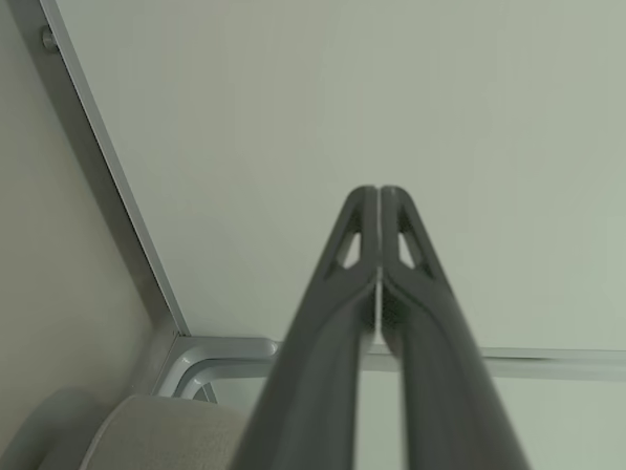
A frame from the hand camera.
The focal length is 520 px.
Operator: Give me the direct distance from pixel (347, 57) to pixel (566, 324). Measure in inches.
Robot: 22.0 inches
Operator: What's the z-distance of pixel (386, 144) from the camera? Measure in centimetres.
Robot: 64.0 centimetres
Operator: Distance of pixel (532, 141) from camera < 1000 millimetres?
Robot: yes
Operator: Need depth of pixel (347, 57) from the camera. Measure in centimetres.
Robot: 57.2 centimetres
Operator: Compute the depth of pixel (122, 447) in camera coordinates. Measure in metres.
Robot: 0.664 metres
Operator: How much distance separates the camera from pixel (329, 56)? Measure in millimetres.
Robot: 576 millimetres
